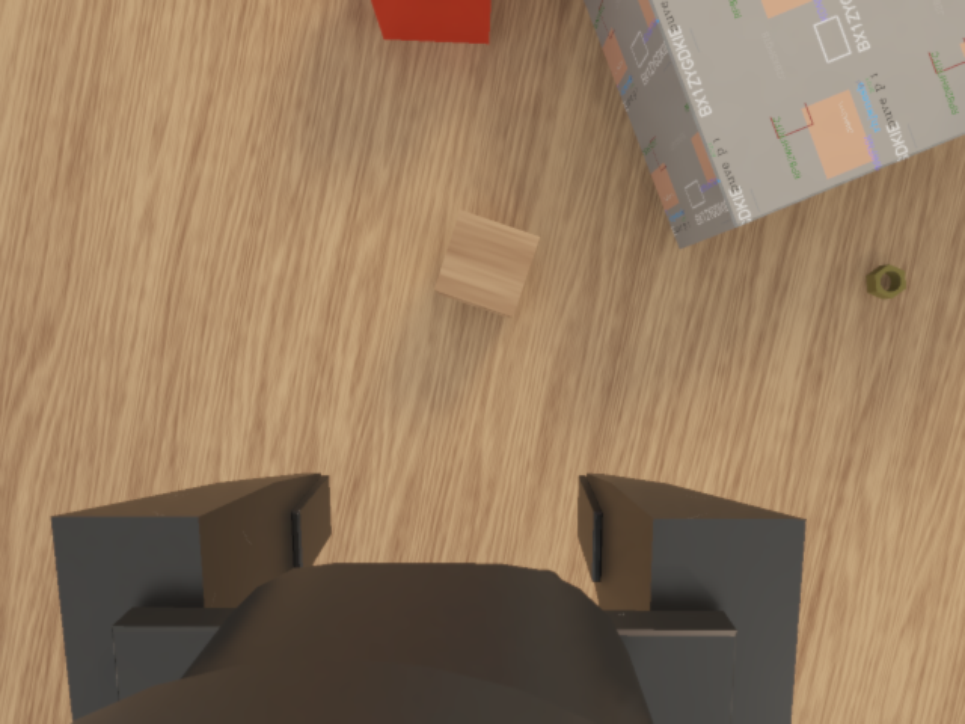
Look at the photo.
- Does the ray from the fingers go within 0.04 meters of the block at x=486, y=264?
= Nope
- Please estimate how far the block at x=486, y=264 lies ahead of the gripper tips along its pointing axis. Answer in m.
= 0.09
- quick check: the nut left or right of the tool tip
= right
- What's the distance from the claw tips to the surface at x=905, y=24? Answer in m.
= 0.22
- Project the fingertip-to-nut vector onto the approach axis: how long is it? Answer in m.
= 0.13
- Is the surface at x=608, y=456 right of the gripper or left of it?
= right
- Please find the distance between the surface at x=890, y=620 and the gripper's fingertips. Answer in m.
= 0.24
